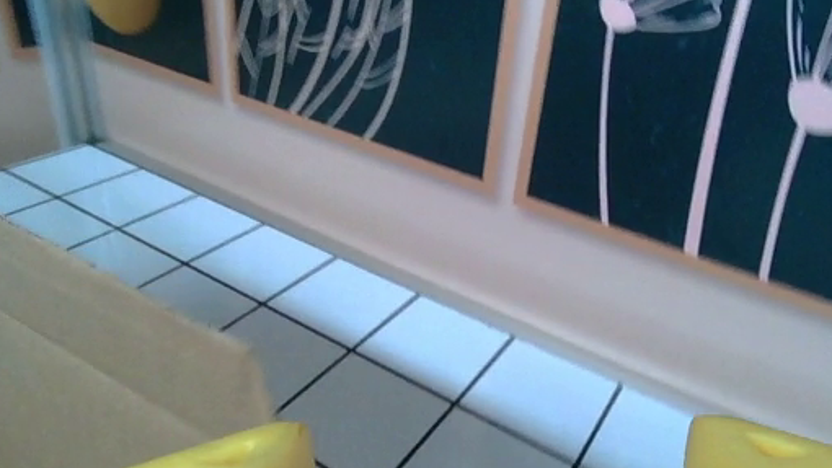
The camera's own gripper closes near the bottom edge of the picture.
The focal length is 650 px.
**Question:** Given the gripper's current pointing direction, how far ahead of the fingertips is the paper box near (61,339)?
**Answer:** 9.4 centimetres

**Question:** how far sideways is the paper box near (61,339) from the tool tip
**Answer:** 13.6 centimetres left

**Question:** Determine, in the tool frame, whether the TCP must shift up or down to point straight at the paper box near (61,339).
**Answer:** down

